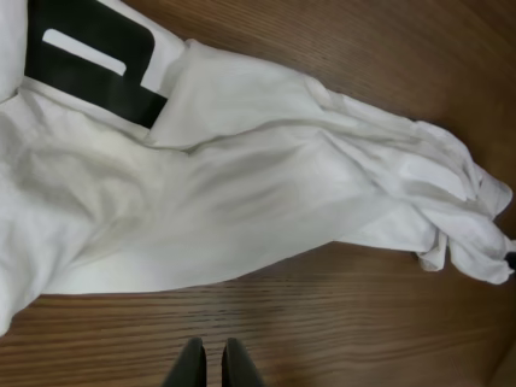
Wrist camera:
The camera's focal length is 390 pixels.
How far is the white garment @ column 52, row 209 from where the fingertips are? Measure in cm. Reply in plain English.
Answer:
12.8 centimetres from the fingertips.
